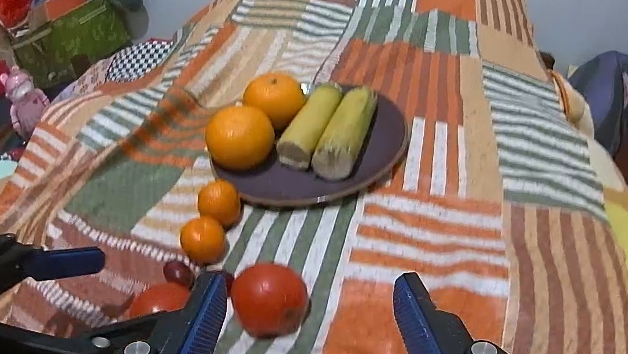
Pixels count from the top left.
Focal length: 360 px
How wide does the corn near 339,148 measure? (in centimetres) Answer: Probably around 3.5 centimetres.
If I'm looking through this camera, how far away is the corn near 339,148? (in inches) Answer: That's 11.5 inches.
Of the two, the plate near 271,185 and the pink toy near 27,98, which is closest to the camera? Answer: It looks like the plate is nearer.
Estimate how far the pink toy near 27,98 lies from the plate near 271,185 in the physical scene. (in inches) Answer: Roughly 36.3 inches in a straight line.
